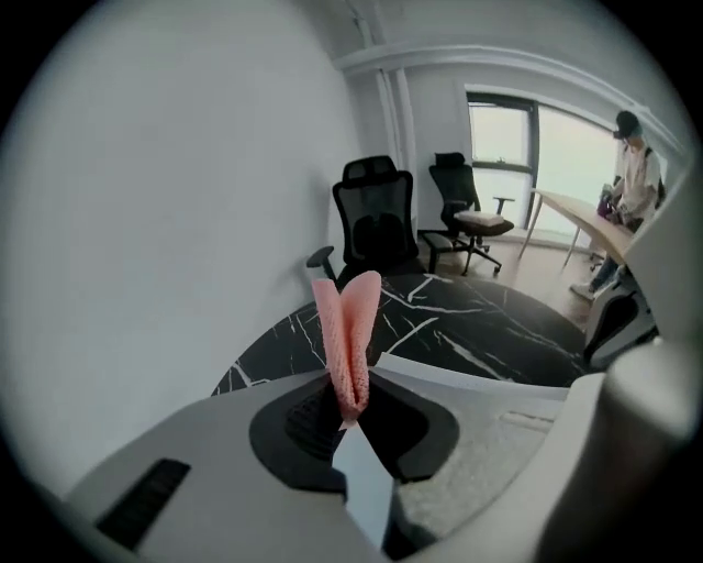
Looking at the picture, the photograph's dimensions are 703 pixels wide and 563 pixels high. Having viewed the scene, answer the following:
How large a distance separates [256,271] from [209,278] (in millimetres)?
198

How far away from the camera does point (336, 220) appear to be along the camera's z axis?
1163 millimetres

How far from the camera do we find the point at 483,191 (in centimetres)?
165.7

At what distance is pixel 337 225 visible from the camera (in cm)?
118.6

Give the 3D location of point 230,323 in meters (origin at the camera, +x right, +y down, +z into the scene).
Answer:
(-0.444, 0.150, 0.522)

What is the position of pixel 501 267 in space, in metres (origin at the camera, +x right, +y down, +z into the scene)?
(1.500, -0.153, 1.317)

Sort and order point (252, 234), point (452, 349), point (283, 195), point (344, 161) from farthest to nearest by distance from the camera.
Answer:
point (344, 161), point (283, 195), point (252, 234), point (452, 349)

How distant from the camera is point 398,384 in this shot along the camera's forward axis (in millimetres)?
76

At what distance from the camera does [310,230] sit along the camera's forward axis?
36.16 inches

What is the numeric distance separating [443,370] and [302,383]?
6.65 inches

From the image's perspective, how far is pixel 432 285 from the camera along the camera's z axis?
36.7 centimetres

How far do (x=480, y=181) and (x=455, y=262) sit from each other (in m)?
1.260

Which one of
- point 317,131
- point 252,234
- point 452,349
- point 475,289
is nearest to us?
point 452,349

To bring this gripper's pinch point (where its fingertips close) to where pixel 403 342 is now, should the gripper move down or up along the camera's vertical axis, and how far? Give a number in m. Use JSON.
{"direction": "down", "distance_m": 0.051}

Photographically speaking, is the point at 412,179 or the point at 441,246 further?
the point at 412,179

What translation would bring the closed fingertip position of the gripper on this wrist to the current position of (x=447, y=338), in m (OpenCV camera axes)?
(0.161, 0.043, 0.148)

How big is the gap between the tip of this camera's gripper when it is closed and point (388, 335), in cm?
19.6

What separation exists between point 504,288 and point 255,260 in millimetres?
816

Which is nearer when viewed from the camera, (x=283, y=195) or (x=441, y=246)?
(x=441, y=246)

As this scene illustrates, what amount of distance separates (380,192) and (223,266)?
94.6 centimetres

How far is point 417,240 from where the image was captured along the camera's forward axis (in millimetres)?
1974

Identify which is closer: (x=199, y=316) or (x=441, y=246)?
(x=199, y=316)

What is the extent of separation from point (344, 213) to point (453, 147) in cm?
150.2

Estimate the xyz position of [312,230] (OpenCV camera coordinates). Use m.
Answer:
(-0.227, -0.311, 0.939)

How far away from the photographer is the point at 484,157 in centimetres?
147.8

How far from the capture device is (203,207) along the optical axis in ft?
1.315

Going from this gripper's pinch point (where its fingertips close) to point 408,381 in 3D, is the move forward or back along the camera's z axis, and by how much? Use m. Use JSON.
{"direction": "back", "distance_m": 0.030}
